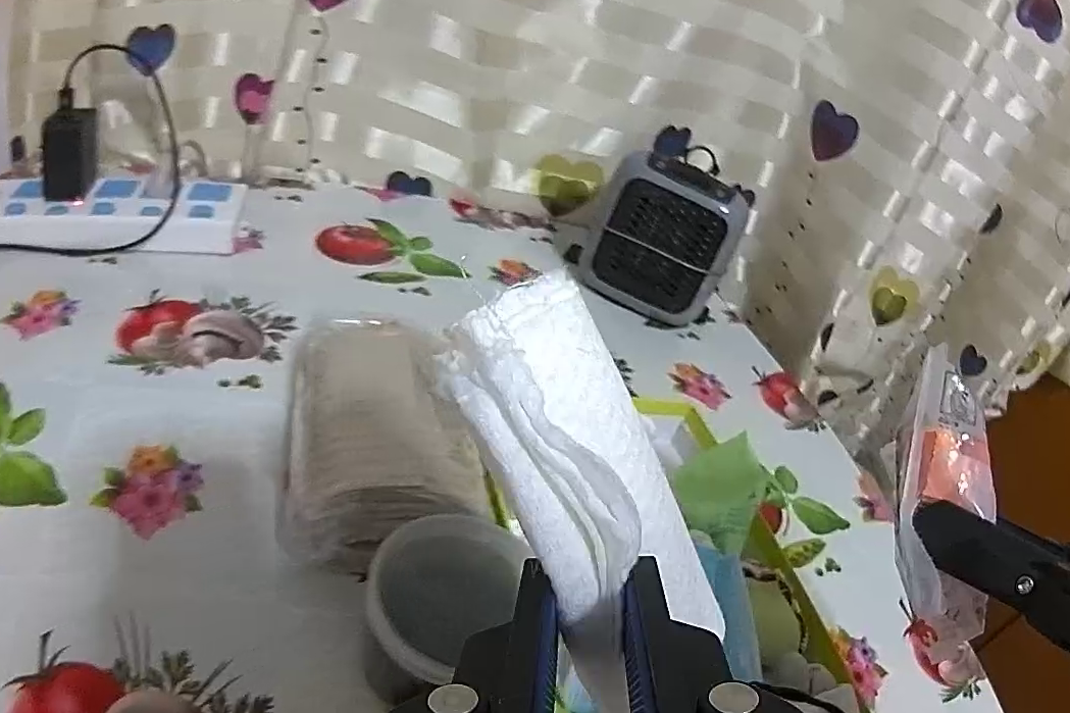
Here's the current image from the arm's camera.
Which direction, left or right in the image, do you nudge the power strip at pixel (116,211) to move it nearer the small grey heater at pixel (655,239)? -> right
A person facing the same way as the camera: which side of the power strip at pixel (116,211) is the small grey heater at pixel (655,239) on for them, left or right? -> right
